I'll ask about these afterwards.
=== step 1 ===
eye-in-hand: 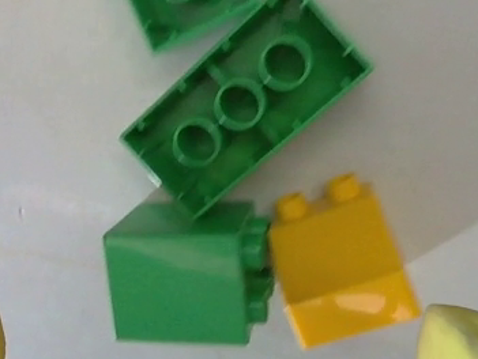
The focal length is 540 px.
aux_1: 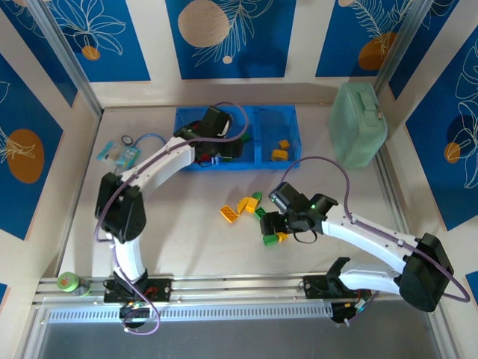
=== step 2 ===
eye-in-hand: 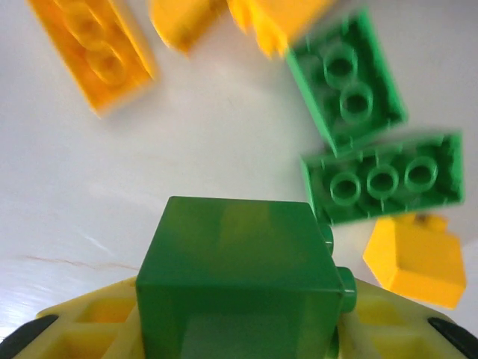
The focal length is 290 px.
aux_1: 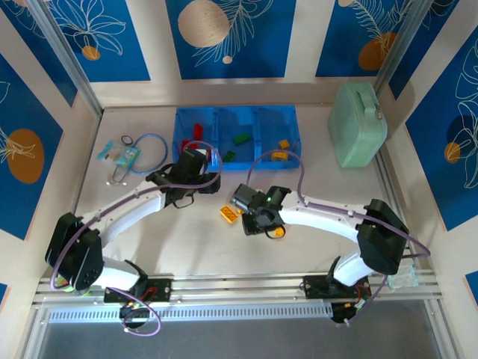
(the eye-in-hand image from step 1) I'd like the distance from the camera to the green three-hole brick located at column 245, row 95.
about 14 centimeters
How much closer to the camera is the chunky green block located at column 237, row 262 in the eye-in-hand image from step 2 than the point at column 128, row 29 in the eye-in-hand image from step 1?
10 centimeters
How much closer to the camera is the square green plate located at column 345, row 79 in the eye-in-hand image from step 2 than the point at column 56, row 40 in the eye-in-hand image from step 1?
5 centimeters
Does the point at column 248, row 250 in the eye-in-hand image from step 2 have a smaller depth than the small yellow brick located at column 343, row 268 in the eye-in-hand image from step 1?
yes
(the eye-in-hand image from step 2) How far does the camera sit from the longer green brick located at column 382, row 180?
about 13 centimeters
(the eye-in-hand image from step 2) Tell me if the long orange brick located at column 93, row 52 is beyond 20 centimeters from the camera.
no
